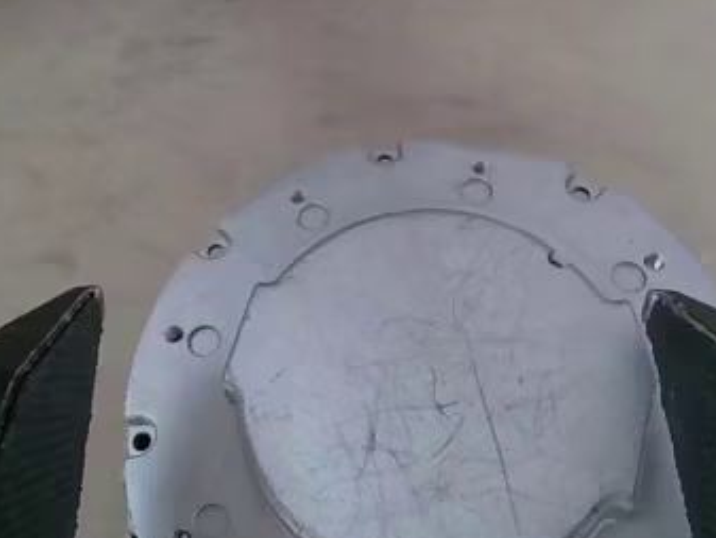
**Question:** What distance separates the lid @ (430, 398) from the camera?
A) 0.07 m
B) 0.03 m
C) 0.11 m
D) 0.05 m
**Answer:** C)

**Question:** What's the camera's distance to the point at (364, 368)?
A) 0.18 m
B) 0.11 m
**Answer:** B)

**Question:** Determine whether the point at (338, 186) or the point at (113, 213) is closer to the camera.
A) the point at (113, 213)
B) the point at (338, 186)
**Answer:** B)

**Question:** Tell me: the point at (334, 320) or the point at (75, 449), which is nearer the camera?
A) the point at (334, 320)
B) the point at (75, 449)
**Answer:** B)

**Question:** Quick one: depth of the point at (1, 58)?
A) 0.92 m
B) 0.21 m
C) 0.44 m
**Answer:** B)

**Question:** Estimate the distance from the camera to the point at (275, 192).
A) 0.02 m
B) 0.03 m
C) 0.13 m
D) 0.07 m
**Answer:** C)

